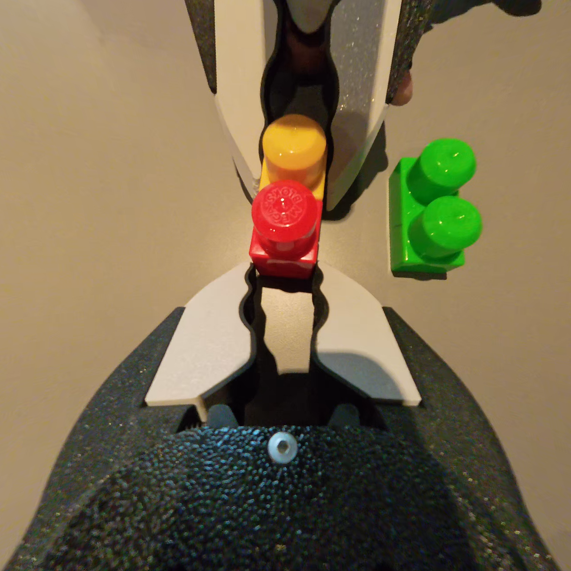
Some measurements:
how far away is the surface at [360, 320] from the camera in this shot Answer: It's 0.089 m away.
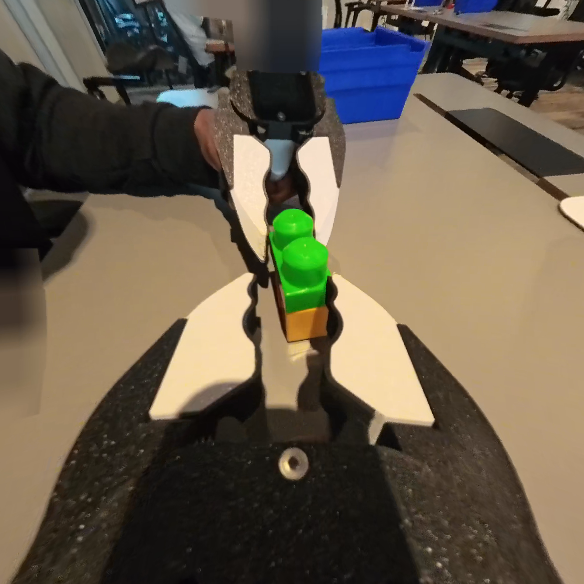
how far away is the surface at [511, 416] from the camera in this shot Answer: It's 0.155 m away.
